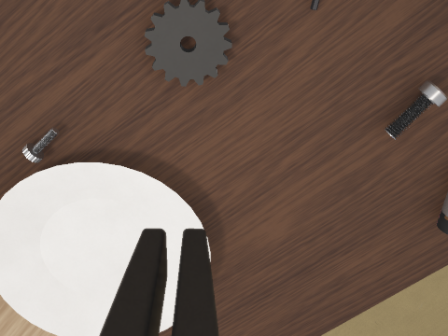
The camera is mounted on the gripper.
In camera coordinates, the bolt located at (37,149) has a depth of thirty-four centimetres.
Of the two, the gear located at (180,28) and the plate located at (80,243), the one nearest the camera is the gear.
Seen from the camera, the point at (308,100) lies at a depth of thirty-five centimetres.
